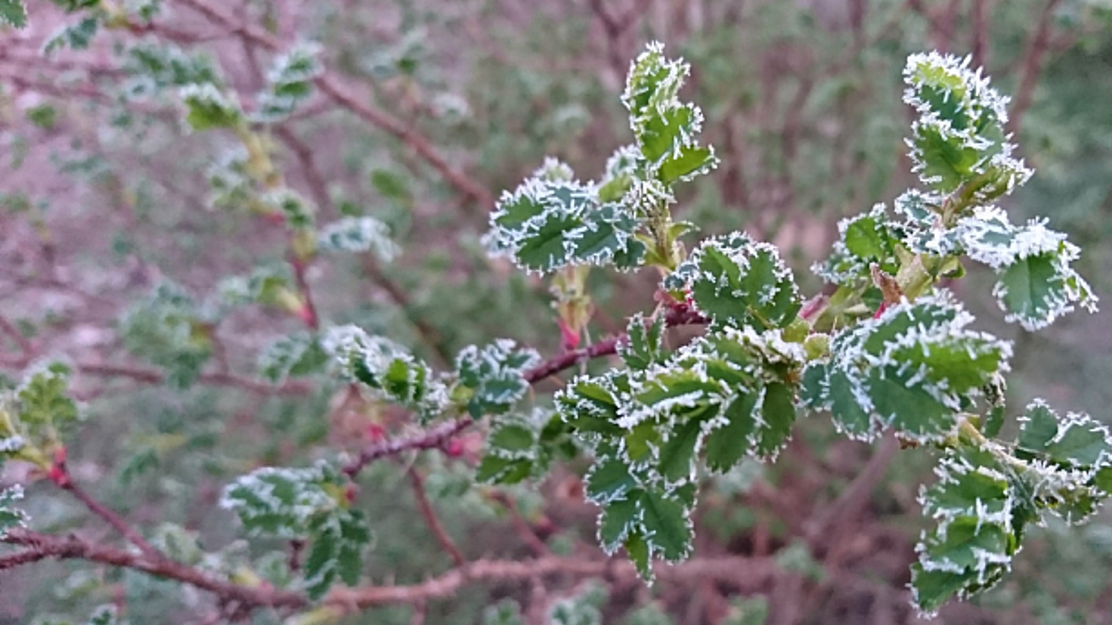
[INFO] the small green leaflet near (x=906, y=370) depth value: 3.9 in.
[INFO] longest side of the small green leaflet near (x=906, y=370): 0.8 in.
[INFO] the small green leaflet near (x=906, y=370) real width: 0.5 in.
